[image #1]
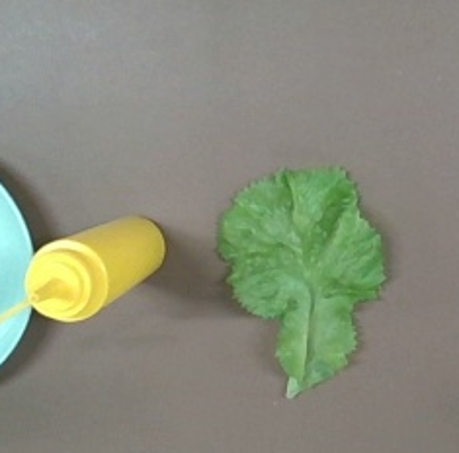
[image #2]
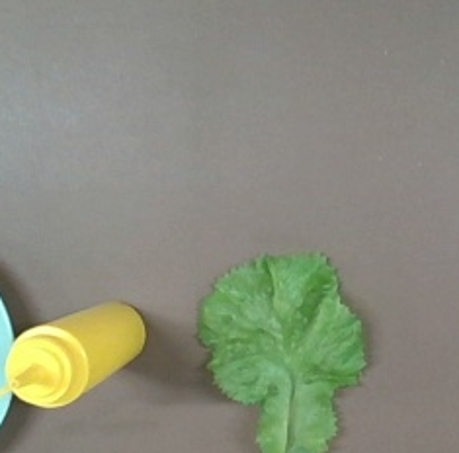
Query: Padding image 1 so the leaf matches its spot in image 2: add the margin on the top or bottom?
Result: Top.
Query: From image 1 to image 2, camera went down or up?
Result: Up.
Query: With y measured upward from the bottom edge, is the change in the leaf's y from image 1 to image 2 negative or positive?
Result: Negative.
